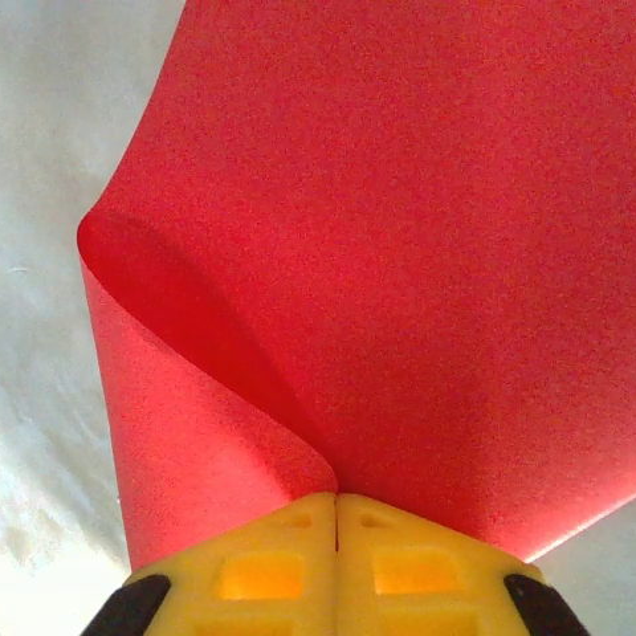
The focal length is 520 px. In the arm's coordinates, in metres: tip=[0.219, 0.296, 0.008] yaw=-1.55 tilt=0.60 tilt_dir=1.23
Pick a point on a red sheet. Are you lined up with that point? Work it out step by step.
Red sheet: pixel (420, 252)
Going straight down, the gripper lands at: (337, 520)
Offset right in the image ≈ 0.015 m
Offset up in the image ≈ 0.049 m
Image right, in the arm's axes = (cos(yaw), sin(yaw)) = (cos(-1.55), sin(-1.55)) = (0.021, -1.000)
Image up, in the arm's axes = (-sin(yaw), cos(yaw)) = (1.000, 0.021)
Move = offset right * image right + offset up * image up = 0.015 * (0.021, -1.000) + 0.049 * (1.000, 0.021) = (0.049, -0.014) m
Target = tip + move = (0.219, 0.296) + (0.049, -0.014) = (0.268, 0.282) m
Length of the move = sqrt(0.049^2 + (-0.014)^2) = 0.051 m
Lined up (within 0.02 m)? 0.051 >= 0.02, so no
